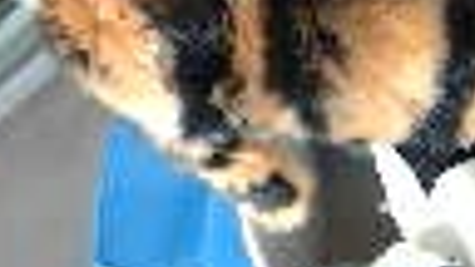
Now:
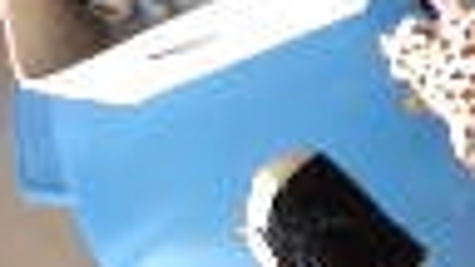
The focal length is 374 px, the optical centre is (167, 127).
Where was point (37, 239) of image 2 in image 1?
out of view
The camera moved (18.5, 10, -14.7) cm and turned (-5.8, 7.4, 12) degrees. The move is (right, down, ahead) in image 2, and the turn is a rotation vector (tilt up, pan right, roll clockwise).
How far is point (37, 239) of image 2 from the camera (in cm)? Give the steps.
Same point in image 1: out of view, so can't triangulate
Estimated depth ≈ 163.8 cm
